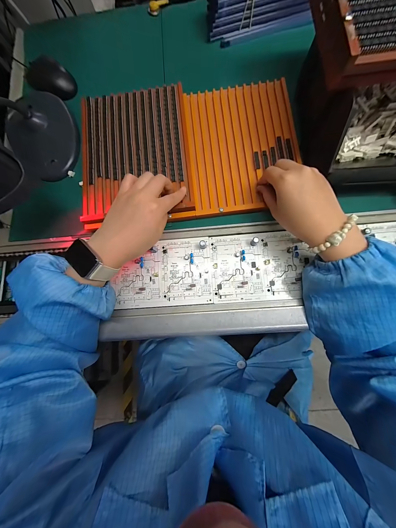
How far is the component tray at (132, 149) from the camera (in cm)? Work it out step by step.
Endpoints: (96, 97), (96, 228)
Physical size: about 22.1 cm
Size in pixels = 228 - 97 = 131 px
Focal length: about 190 px
Depth = focal length * physical size / size in pixels = 190 * 22.1 / 131 = 32.1 cm
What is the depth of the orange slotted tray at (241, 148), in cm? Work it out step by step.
Endpoints: (233, 87), (250, 211)
Physical size: about 21.4 cm
Size in pixels = sqrt((250 - 233)^2 + (211 - 87)^2) = 125 px
Depth = focal length * physical size / size in pixels = 190 * 21.4 / 125 = 32.5 cm
